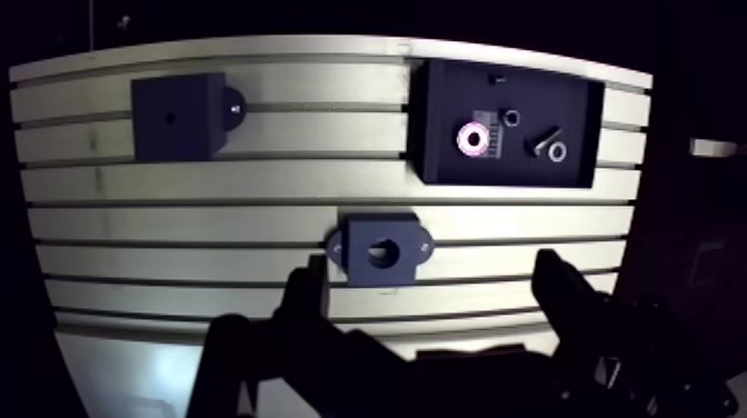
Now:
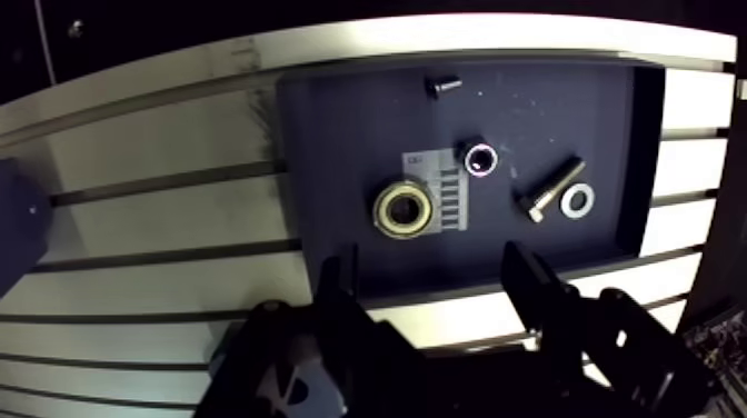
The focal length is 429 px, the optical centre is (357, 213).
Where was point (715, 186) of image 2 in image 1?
[640, 162]
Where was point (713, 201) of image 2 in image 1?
[639, 172]
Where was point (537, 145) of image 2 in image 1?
[538, 117]
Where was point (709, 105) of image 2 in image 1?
[634, 111]
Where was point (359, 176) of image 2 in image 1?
[451, 119]
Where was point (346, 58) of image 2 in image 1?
[453, 59]
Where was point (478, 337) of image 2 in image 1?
[498, 236]
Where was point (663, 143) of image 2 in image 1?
[605, 129]
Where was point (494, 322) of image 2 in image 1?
[508, 226]
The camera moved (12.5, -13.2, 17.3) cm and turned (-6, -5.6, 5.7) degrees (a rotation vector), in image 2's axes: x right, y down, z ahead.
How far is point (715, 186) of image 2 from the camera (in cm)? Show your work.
Match in image 1: (640, 162)
Lens distortion: too large to triangulate
Estimated depth ≈ 24.5 cm
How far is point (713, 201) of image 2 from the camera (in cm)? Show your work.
Match in image 1: (639, 172)
Lens distortion: too large to triangulate
Estimated depth ≈ 25.2 cm
